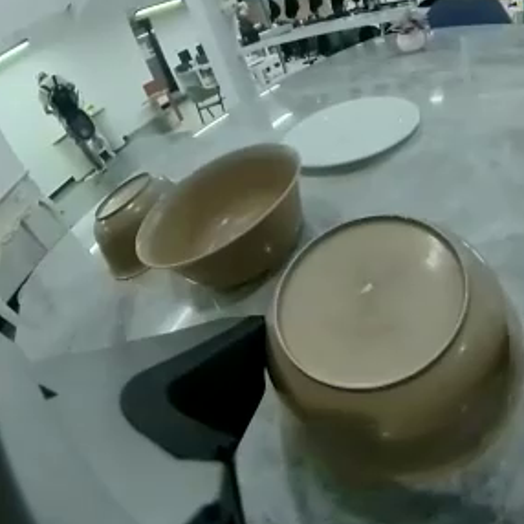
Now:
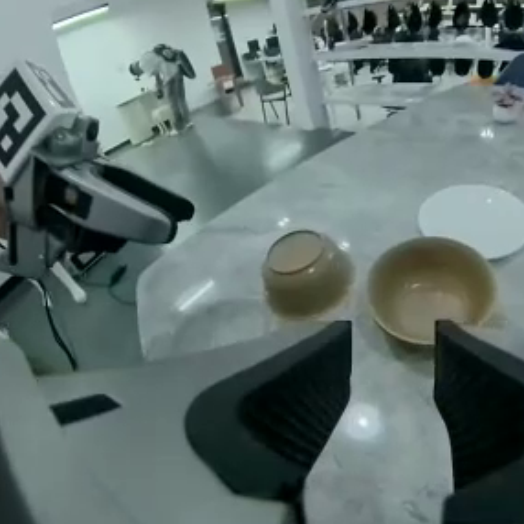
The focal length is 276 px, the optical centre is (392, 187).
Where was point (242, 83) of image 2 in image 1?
[179, 97]
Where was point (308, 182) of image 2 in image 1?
[189, 145]
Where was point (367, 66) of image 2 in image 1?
[297, 52]
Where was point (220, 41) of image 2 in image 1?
[149, 57]
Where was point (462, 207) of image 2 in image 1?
[338, 122]
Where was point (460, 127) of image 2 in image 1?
[361, 63]
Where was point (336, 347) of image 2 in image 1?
on the gripper
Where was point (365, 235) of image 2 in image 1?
hidden
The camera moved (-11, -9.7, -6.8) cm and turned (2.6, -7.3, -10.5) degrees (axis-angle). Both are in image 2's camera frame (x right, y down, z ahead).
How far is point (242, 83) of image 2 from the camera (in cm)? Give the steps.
Match in image 1: (179, 97)
Lens distortion: too large to triangulate
Estimated depth: about 441.1 cm
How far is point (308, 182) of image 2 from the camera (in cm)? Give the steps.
Match in image 1: (189, 145)
Lens distortion: too large to triangulate
Estimated depth: about 51.9 cm
